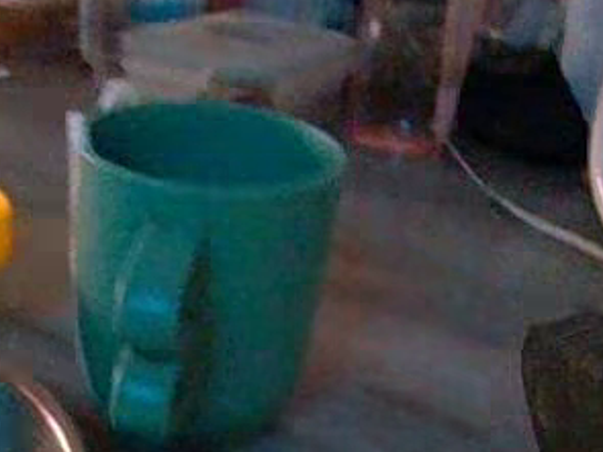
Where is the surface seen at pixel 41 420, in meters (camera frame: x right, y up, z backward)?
(-0.067, -0.050, -0.205)

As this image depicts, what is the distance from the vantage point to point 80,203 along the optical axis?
0.721 ft

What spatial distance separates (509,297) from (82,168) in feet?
0.706

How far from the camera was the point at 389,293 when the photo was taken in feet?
1.168

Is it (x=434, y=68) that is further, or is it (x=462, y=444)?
(x=434, y=68)

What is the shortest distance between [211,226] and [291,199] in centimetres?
2.2

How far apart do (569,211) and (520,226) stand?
42 millimetres

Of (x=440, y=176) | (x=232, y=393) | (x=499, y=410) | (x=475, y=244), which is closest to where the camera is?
(x=232, y=393)

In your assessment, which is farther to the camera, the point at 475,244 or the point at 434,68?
the point at 434,68

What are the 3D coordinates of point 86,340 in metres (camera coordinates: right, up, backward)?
(-0.061, -0.033, -0.230)

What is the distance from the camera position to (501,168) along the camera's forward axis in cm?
52.4

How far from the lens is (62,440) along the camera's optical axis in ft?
0.656

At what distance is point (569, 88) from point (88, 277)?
40.7cm

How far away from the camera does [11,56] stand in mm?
623

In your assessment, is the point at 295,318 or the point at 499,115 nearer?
the point at 295,318

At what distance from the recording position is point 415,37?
0.529m

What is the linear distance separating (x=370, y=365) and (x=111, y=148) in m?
0.123

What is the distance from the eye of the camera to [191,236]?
202 millimetres

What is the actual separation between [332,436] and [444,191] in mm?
248

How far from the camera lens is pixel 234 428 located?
0.239 meters

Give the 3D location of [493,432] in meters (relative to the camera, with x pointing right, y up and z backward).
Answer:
(0.062, -0.068, -0.273)

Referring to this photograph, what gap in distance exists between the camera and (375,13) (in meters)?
0.533

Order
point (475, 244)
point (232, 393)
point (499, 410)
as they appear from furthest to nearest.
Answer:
point (475, 244)
point (499, 410)
point (232, 393)
